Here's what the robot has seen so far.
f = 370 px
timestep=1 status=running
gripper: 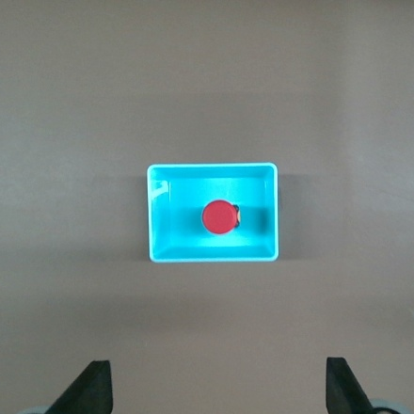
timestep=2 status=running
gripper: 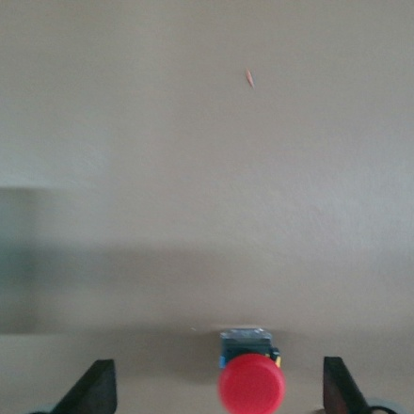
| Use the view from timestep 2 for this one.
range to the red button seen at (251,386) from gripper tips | 5.9 cm. |
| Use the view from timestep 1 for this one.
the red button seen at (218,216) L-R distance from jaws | 1.9 cm to the left. |
